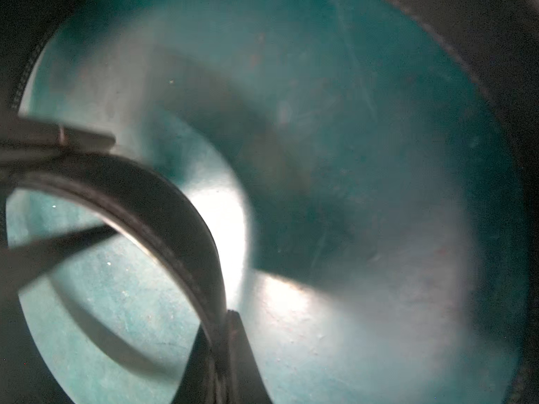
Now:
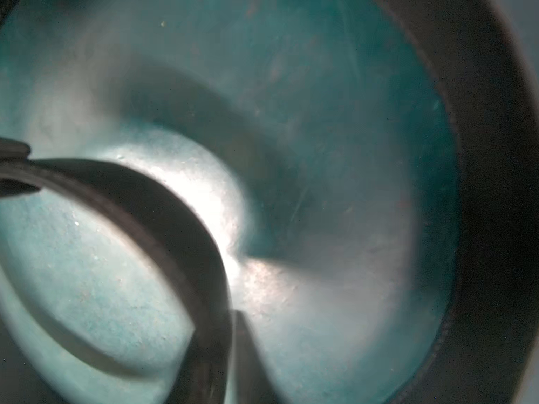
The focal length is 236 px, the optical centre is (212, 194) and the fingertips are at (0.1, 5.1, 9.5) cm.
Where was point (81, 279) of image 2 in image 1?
[116, 314]
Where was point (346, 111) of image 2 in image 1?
[365, 154]
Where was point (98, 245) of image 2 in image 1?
[128, 283]
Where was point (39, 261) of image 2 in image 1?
[80, 294]
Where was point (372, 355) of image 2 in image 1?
out of view
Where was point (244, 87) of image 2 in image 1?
[253, 134]
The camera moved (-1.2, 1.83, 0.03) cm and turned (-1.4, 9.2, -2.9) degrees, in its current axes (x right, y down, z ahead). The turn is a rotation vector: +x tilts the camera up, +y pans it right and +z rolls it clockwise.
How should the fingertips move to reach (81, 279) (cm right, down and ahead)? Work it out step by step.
In image 1: (116, 314)
Lens distortion: small, but non-square pixels can throw off triangulation
Depth ~ 13.8 cm
Right of the camera ~ -7.7 cm
Down from the camera ~ 4.7 cm
From the fingertips = (right, down, depth) - fingertips = (-7.7, 4.7, 13.8) - (0.1, 5.1, 9.5) = (-7.8, -0.4, 4.3) cm
Would closing now pinch that exact spot? no
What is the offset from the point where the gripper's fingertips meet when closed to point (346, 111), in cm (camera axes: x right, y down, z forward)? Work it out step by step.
In image 1: (365, 154)
Lens distortion: small
Without the rotation = (365, 154) rotated by (1.4, -9.2, 2.9) degrees = (318, 158)
Parallax in y = 158 - 111 = 47 px
Pixels from centre = 158 - 194 = -36 px
Depth = (focal length * move down - pixels from centre * move ahead) / parallax = (236 * 1.83 - (-36) * 0.03) / 47 = (431.88 - (-1.08)) / 47 = 432.96 / 47 = 9.2 cm
Right of the camera ~ 5.2 cm
Down from the camera ~ -3.0 cm
From the fingertips = (right, down, depth) - fingertips = (5.2, -3.0, 9.2) - (0.1, 5.1, 9.5) = (5.1, -8.1, -0.3) cm
Would closing now pinch that exact spot? no
